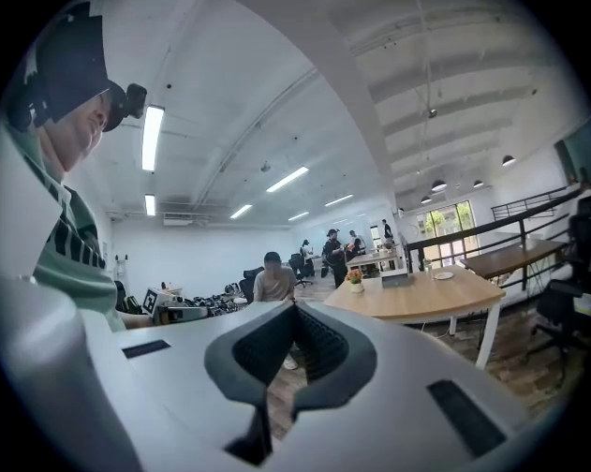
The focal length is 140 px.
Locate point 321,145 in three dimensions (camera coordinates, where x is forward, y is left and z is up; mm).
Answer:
(3159, -656, 2284)

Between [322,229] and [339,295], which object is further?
[322,229]

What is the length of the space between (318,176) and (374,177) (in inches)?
98.28

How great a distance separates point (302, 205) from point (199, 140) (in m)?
5.376

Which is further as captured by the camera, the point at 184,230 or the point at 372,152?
the point at 184,230

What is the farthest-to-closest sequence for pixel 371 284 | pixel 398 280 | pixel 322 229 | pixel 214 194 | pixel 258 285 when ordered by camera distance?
pixel 322 229 > pixel 214 194 > pixel 258 285 > pixel 371 284 > pixel 398 280

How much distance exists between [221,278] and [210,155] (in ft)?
13.964

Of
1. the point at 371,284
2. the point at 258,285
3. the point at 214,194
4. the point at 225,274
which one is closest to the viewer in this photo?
the point at 371,284

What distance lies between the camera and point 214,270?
482.7cm

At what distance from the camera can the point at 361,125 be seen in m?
0.957

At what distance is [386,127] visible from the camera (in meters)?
2.698

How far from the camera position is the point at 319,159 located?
3769 millimetres

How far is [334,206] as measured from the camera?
631.9 cm

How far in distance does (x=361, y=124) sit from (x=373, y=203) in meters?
5.534

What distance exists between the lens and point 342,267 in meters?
3.333

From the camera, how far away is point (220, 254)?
5.126 meters

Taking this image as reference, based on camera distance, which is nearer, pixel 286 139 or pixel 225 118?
pixel 225 118

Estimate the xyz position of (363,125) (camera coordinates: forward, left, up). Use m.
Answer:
(0.957, -0.590, 0.964)

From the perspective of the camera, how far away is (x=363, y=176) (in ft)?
17.661

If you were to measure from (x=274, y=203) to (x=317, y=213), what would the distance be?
80.95 inches

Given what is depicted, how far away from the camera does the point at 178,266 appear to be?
3909 mm

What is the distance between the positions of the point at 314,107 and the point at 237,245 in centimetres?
540.5

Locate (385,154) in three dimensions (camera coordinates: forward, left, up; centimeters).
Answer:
(142.6, -111.8, 102.2)
